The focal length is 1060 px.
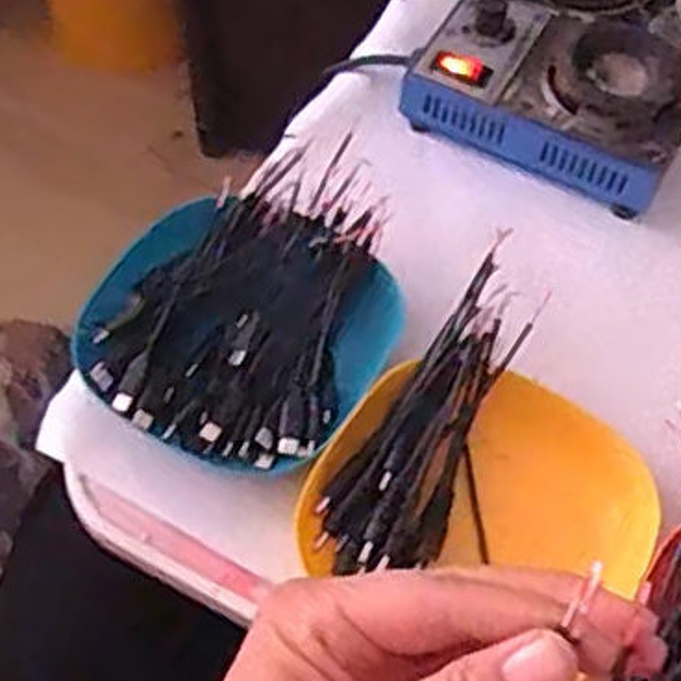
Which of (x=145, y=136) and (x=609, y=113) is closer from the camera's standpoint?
(x=609, y=113)

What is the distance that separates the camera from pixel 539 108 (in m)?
0.57

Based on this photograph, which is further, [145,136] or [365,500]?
[145,136]

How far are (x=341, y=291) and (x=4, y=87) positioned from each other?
1.19 metres

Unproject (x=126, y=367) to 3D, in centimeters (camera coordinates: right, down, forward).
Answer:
(-10.0, 1.2, 49.1)

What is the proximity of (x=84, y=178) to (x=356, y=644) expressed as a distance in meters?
1.44

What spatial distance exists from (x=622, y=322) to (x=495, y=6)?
198 mm

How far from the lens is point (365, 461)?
468 mm

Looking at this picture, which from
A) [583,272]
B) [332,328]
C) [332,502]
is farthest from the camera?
[583,272]

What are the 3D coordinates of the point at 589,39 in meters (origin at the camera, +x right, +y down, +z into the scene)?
(0.136, -0.164, 0.577)

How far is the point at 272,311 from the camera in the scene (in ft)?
1.68

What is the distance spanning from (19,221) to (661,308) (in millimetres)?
1255

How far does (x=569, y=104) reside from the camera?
574 millimetres

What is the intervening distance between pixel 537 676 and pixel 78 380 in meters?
0.31

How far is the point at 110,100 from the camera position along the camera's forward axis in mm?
1582

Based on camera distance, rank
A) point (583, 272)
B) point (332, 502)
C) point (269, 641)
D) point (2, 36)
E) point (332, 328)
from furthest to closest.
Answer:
point (2, 36), point (583, 272), point (332, 328), point (332, 502), point (269, 641)

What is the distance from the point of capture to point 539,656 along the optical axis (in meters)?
0.26

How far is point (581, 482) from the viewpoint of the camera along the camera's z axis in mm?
483

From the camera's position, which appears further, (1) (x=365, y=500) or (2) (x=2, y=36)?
(2) (x=2, y=36)

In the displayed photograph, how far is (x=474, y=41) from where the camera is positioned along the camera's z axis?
0.60 metres

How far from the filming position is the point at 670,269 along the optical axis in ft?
1.86

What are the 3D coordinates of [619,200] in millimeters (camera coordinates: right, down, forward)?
(151, -76, 576)

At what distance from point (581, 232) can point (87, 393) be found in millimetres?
278
